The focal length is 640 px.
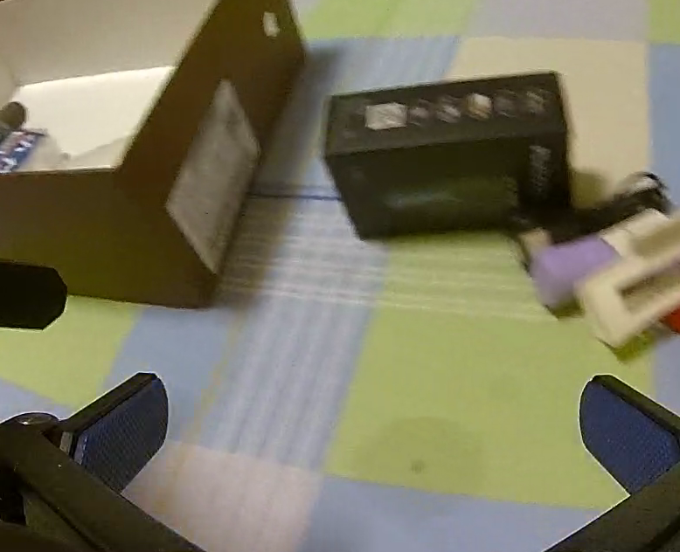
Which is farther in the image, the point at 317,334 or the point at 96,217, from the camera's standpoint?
the point at 317,334

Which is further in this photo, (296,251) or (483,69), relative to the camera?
(483,69)

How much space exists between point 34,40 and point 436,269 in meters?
0.457

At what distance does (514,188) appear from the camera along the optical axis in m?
0.336

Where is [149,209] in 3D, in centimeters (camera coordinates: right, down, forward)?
(-9.6, -3.3, 32.1)

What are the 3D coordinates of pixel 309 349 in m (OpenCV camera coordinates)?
(-0.016, 0.040, 0.352)

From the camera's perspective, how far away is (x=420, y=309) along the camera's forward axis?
0.351 m

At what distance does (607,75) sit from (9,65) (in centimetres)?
56.7

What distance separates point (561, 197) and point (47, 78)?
1.699 ft

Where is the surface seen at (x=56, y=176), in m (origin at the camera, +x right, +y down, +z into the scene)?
(-0.143, -0.048, 0.306)

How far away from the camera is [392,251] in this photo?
14.95 inches

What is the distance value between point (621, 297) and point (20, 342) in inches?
14.50

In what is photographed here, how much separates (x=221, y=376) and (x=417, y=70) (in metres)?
0.272

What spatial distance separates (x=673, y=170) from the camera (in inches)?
14.27

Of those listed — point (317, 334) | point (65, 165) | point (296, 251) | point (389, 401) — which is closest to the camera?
point (389, 401)

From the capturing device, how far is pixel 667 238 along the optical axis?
0.289 meters

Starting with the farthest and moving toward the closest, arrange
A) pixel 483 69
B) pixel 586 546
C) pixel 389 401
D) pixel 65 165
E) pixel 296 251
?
pixel 65 165 > pixel 483 69 > pixel 296 251 > pixel 389 401 > pixel 586 546

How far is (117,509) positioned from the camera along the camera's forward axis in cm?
7.1

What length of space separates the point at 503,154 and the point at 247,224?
17.8cm

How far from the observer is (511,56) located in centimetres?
46.0

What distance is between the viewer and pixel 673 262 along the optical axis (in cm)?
28.8

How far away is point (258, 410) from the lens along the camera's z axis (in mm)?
336

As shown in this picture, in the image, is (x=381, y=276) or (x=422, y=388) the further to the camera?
(x=381, y=276)
